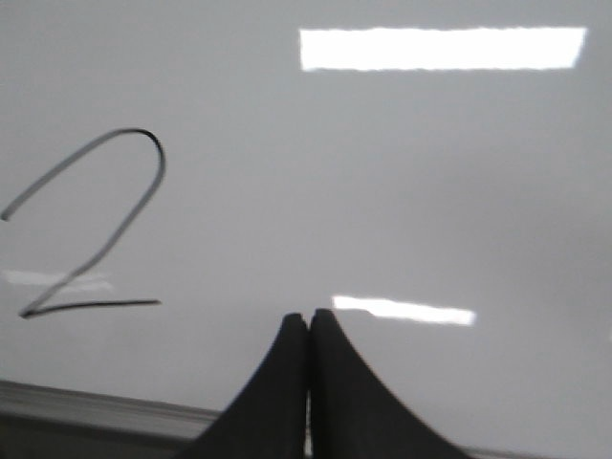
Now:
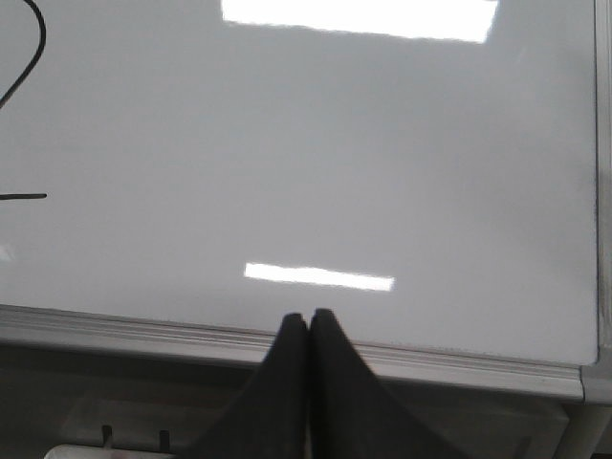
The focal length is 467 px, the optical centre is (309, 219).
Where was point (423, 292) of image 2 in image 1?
[504, 397]
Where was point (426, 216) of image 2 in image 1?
[504, 319]
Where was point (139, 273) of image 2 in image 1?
[234, 373]
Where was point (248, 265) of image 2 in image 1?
hidden
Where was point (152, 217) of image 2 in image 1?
[245, 320]
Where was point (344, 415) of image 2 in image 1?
on the gripper
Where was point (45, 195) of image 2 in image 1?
[156, 301]
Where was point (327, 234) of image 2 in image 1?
[406, 337]
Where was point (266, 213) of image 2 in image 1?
[347, 316]
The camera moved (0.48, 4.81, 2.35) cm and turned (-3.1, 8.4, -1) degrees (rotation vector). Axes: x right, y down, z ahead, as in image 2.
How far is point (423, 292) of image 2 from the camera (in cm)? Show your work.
In image 1: (504, 397)
Lens distortion: small
Corrected for the turn = (504, 397) rotated by (3.1, -8.4, 1) degrees = (422, 364)
Disparity in y = 364 − 292 = 72 px
Pixels from centre = 364 − 219 = 145 px
Depth = (focal length × move down − pixels from centre × move ahead) / disparity = (467 × 4.81 − 145 × 2.35) / 72 = (2246.27 − 340.75) / 72 = 1905.52 / 72 = 26.5 cm
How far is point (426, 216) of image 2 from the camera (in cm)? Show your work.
In image 1: (504, 319)
Lens distortion: small
Corrected for the turn = (504, 319) rotated by (3.1, -8.4, 1) degrees = (425, 291)
Disparity in y = 291 − 216 = 75 px
Pixels from centre = 291 − 219 = 72 px
Depth = (focal length × move down − pixels from centre × move ahead) / disparity = (467 × 4.81 − 72 × 2.35) / 75 = (2246.27 − 169.2) / 75 = 2077.07 / 75 = 27.7 cm
